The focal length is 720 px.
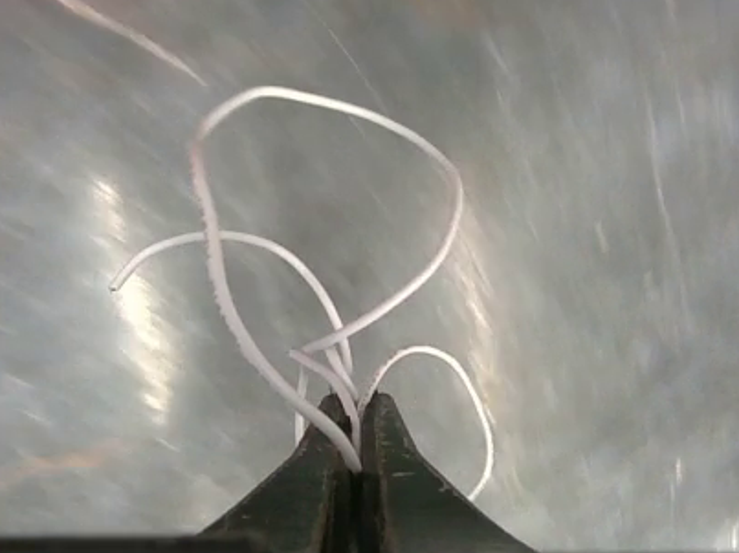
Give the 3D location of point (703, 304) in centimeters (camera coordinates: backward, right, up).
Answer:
(-25.0, 11.6, -1.0)

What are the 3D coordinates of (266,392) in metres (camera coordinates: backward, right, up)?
(-0.232, -0.033, -0.038)

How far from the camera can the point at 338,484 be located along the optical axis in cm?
9.8

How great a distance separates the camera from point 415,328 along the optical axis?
0.236 m

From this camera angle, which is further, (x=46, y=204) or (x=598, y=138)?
(x=598, y=138)

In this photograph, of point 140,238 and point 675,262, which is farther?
point 675,262

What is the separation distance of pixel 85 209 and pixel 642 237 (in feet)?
0.585

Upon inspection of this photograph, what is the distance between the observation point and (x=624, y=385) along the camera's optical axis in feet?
0.824

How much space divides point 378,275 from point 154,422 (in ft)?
0.283

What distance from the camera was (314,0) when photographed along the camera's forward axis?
8.40 inches

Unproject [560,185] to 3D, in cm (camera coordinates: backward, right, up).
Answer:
(-23.4, 6.2, 2.9)

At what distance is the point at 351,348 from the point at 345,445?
0.120m

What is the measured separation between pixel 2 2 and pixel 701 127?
0.215 meters

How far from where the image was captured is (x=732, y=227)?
0.808 ft

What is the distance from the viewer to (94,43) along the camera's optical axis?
20.7 centimetres

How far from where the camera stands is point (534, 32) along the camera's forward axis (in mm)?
224

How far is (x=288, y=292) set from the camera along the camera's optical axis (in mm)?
228

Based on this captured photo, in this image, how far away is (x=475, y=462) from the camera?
24.8 cm

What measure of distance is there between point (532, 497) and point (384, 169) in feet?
0.421

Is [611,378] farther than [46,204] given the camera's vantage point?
Yes

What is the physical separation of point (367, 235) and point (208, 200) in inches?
1.97
